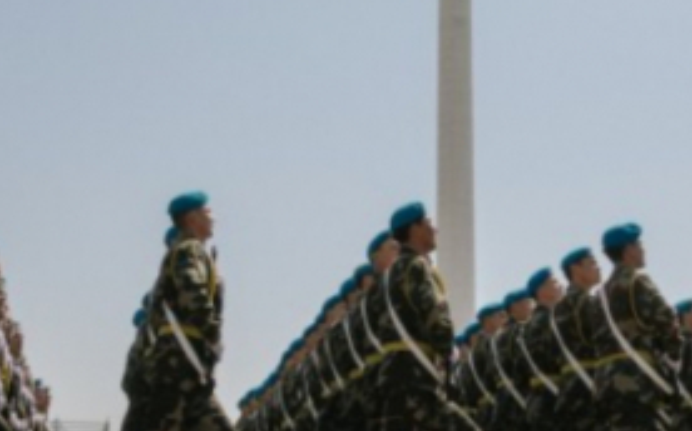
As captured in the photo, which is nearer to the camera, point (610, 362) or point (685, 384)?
point (610, 362)

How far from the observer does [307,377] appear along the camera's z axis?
1241cm

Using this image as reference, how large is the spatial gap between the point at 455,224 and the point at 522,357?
2617cm

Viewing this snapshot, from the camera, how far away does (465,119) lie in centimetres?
3772

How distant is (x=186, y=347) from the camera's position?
281 inches

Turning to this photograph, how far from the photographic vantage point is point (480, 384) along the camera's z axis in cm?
1194

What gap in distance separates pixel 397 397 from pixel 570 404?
1.91 m

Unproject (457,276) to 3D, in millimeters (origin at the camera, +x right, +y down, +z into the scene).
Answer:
(2741, 1505, 36914)

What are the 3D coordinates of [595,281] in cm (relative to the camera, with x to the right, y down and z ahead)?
(157, 42, 947)

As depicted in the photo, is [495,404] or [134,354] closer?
[134,354]

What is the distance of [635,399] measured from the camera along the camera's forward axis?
8.75 metres

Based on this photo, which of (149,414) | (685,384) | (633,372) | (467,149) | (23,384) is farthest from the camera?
(467,149)

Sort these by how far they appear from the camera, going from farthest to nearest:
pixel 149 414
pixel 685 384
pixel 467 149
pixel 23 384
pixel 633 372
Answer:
1. pixel 467 149
2. pixel 23 384
3. pixel 685 384
4. pixel 633 372
5. pixel 149 414

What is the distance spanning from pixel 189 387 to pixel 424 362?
1.42m

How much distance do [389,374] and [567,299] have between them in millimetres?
1978

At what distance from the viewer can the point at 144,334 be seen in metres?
8.42

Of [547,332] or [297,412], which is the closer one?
[547,332]

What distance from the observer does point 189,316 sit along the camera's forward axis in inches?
283

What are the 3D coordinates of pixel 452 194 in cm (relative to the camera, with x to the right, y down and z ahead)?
(264, -53, 3716)

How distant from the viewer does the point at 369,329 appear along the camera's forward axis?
8.34m

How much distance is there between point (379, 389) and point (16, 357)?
291 inches

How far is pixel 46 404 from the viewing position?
22.1 meters

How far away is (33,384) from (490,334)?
870 cm
